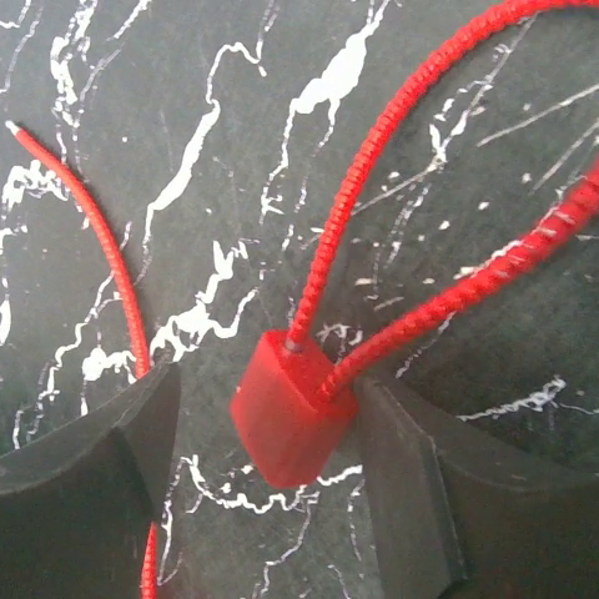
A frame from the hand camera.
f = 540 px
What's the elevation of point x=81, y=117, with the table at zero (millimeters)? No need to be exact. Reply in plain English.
Relative to the table, the height of point x=81, y=117 is 0 millimeters.
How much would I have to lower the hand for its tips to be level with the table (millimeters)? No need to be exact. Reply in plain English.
The tool tip's height over the table is 23 millimeters.
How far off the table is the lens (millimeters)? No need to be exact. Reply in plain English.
The lens's height over the table is 135 millimeters.
